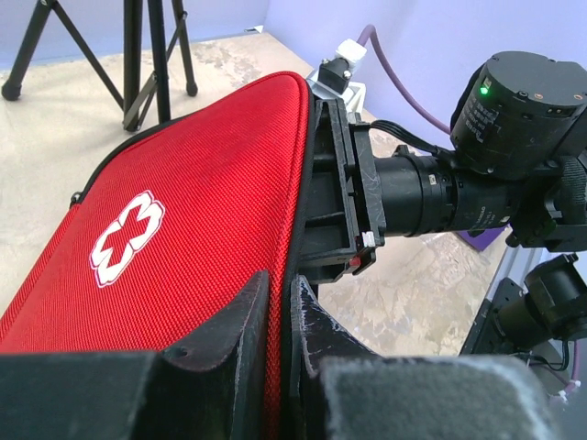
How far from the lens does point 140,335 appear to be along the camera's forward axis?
6.22 inches

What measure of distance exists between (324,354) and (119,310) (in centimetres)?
13.9

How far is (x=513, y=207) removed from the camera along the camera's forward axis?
241 millimetres

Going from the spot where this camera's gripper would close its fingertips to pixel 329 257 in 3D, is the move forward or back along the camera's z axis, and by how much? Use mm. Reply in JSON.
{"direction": "forward", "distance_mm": 46}

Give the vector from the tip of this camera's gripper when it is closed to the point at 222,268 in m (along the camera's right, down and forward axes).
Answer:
(-0.026, -0.004, 0.010)

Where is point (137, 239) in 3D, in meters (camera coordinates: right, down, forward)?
(-0.092, 0.009, 0.201)

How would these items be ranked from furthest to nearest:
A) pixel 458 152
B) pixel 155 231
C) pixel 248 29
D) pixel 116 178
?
pixel 248 29 → pixel 116 178 → pixel 458 152 → pixel 155 231

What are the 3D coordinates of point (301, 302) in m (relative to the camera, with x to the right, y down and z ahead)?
(0.001, 0.024, 0.109)

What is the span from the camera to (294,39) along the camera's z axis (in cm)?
83.3

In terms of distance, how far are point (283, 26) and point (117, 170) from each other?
27.62 inches

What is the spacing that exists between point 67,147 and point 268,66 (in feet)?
1.45

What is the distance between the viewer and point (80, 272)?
8.45 inches

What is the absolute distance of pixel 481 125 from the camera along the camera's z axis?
0.660 feet

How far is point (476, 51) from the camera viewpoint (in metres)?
0.63

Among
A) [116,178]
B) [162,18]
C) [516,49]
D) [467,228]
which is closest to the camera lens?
[467,228]

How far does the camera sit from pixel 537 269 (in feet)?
1.45

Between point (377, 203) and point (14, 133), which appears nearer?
point (377, 203)

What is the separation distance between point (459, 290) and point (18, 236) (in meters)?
0.56

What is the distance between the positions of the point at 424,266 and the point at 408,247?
0.122 feet

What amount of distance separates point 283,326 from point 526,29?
68.1 centimetres

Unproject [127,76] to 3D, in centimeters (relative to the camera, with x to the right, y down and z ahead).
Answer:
(-20.4, -17.4, 42.1)

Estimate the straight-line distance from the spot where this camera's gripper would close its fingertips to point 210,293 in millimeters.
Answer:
31

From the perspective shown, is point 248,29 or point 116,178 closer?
point 116,178

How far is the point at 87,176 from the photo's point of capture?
0.43 metres

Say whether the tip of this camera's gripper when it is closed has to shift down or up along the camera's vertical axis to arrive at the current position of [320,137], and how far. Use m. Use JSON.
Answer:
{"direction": "up", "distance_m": 0.077}

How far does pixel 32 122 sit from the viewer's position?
17.55 inches

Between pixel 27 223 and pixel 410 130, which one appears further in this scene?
pixel 410 130
